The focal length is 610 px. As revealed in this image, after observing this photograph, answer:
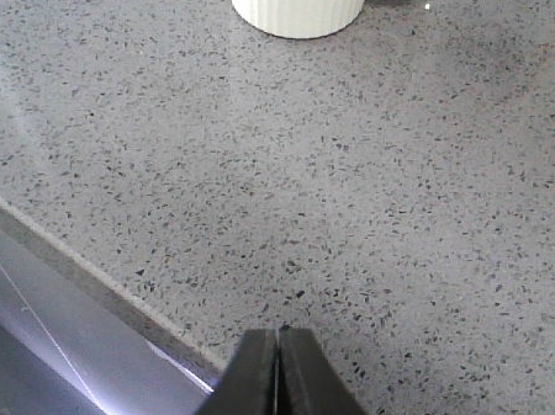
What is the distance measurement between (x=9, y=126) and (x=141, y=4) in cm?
10.3

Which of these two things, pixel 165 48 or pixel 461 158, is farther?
pixel 165 48

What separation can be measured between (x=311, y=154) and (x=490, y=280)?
0.096 meters

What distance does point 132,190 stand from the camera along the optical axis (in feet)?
0.882

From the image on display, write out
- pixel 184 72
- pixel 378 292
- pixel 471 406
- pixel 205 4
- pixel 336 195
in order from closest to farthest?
1. pixel 471 406
2. pixel 378 292
3. pixel 336 195
4. pixel 184 72
5. pixel 205 4

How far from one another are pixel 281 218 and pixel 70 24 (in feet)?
0.542

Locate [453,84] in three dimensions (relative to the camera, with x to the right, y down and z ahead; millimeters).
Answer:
(90, -63, 315)

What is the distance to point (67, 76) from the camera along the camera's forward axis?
30.7 centimetres

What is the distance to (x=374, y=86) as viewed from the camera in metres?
0.312

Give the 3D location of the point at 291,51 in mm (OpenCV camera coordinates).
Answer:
(7, -82, 323)

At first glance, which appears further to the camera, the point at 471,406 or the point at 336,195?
the point at 336,195

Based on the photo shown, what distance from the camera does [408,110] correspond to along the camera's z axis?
0.304 metres

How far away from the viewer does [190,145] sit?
284 mm

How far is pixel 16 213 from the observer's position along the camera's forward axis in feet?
0.853

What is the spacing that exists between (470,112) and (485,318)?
11.2cm

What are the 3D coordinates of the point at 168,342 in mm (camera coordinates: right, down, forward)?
(-43, 54, 239)

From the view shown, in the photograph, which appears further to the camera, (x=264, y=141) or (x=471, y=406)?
(x=264, y=141)

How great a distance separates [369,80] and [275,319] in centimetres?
14.2

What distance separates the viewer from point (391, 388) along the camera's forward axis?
0.223m

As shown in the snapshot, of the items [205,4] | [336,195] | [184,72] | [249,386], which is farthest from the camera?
[205,4]

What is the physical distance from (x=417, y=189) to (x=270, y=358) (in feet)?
0.629

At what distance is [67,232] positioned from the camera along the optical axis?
0.839 feet

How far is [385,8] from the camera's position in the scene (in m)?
0.345
